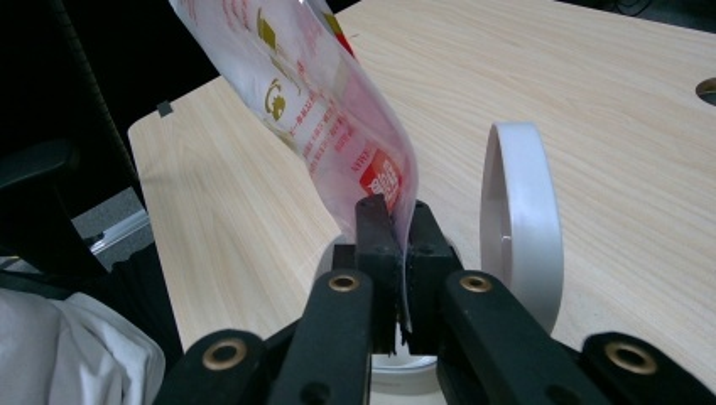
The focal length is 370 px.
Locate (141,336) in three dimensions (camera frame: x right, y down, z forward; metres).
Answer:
(-0.226, 0.140, 0.380)

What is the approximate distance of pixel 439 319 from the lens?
0.077 metres

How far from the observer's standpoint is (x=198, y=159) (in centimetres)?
47.2

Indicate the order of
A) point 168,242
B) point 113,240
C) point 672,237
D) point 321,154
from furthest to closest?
point 113,240 → point 168,242 → point 672,237 → point 321,154

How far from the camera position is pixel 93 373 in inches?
12.49

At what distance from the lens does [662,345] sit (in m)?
0.219

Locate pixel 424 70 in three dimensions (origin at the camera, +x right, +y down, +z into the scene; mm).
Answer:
(86, -170, 472)

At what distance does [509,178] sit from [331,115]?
66 millimetres

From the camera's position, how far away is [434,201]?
0.331 metres

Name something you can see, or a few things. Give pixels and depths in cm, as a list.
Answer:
- pouch (321, 102): 13.4 cm

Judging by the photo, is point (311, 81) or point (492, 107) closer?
point (311, 81)

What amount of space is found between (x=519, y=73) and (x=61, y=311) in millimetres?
550

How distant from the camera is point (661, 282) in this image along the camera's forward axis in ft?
0.789

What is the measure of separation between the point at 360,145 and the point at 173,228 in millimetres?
341

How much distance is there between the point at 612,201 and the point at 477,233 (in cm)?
10.7

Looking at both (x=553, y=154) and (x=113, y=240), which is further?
(x=113, y=240)

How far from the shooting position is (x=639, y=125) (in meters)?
0.329

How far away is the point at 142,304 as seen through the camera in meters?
0.433
